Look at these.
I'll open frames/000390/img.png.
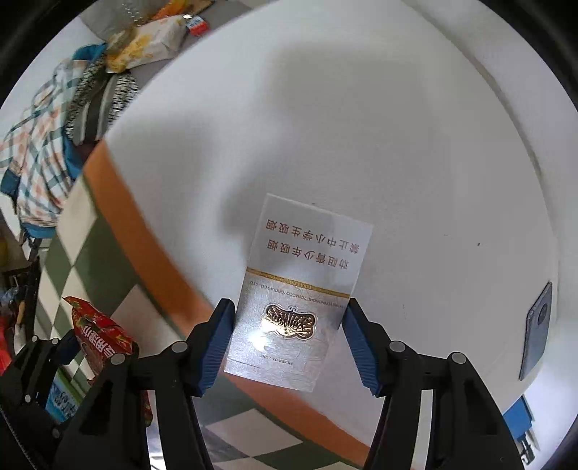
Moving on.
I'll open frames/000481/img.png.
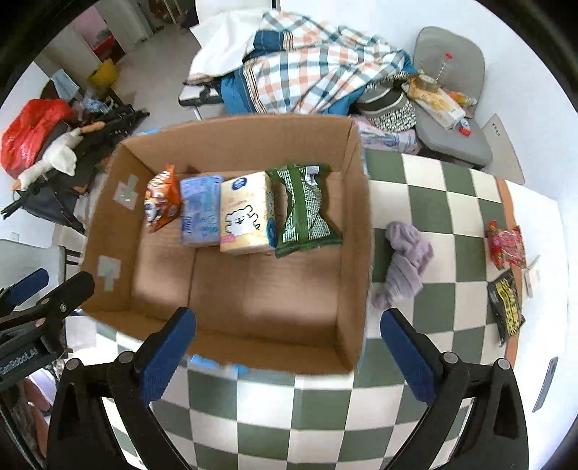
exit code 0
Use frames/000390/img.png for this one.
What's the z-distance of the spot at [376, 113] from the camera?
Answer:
11.3 cm.
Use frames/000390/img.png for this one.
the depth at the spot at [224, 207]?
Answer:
12.4 cm.
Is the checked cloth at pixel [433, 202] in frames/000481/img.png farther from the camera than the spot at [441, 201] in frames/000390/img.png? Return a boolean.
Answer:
True
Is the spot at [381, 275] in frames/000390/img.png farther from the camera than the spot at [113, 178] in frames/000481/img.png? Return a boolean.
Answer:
False
